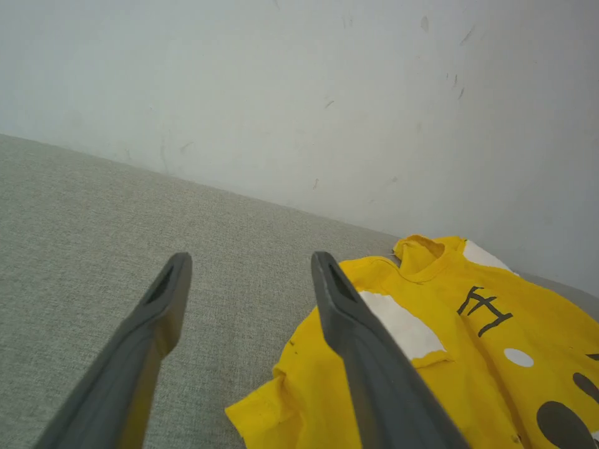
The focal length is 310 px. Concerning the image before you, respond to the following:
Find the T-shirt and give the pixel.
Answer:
[477,375]

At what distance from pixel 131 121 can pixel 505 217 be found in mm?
675

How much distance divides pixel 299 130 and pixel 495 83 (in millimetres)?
292

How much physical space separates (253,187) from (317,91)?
18.9cm

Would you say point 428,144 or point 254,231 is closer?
point 254,231

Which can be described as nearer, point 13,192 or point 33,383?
point 33,383

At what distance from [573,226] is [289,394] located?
0.70 m

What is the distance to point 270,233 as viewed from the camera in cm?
32.3

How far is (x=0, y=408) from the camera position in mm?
122

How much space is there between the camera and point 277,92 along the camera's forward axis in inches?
18.12

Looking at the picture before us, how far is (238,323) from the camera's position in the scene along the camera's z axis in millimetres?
205

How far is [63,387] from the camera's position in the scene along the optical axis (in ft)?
0.45

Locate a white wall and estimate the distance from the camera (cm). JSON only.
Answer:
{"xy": [302, 93], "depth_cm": 46.4}

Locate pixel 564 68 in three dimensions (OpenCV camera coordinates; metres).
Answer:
(0.384, -0.227, 0.470)

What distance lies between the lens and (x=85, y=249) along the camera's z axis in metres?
0.21

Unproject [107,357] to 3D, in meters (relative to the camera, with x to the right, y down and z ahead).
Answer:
(-0.040, 0.028, 0.061)

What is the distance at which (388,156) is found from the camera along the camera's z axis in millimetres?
527

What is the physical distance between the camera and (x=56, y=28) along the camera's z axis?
386mm

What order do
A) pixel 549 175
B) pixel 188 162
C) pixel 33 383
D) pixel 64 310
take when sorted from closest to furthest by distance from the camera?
pixel 33 383 < pixel 64 310 < pixel 188 162 < pixel 549 175
